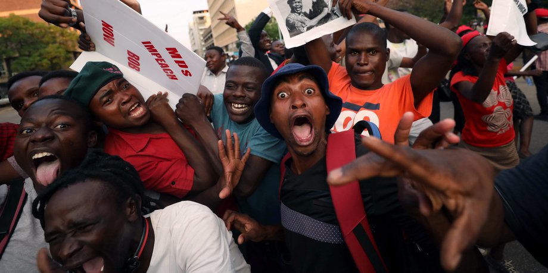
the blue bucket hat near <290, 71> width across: 0.29 metres
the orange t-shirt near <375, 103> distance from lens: 1.69 metres
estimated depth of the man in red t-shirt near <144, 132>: 1.57 metres
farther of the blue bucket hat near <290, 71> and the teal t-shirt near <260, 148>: The teal t-shirt
